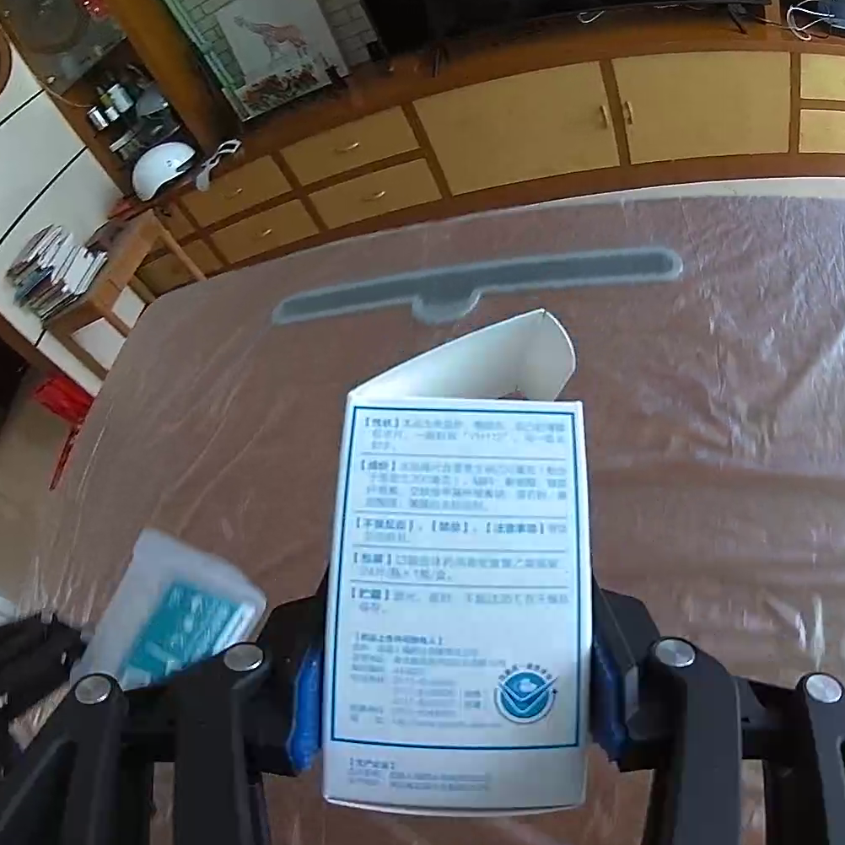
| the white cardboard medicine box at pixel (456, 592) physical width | 0.05 m. |
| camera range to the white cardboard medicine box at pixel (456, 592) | 0.09 m. |
